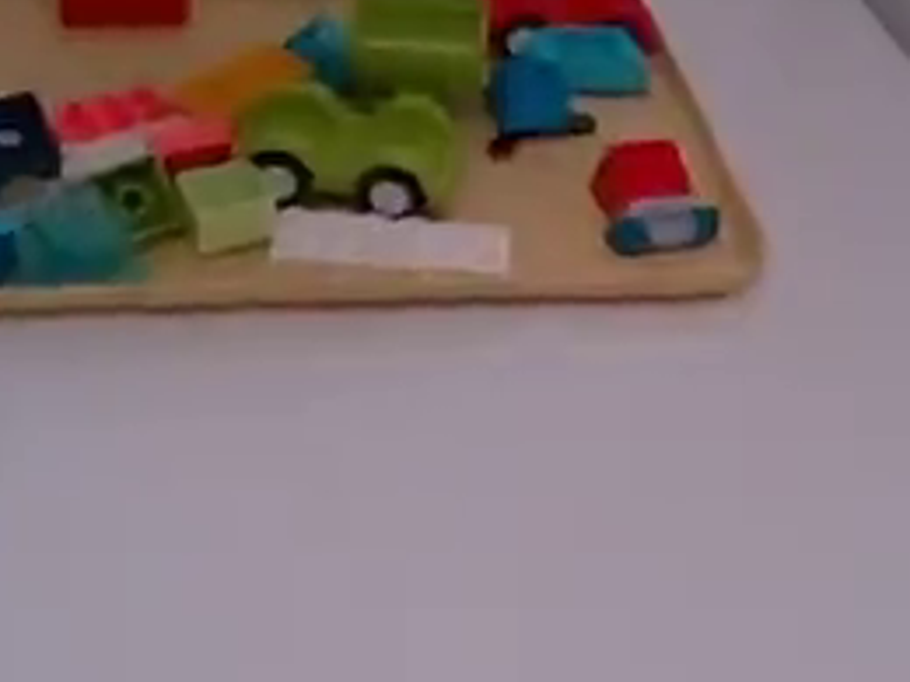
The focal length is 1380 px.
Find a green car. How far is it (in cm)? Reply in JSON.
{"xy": [390, 159], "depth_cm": 57.9}
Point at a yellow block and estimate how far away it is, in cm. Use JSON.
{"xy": [257, 71], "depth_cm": 63.5}
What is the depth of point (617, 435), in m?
0.499
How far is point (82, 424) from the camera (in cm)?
47.8
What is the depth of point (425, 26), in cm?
64.4
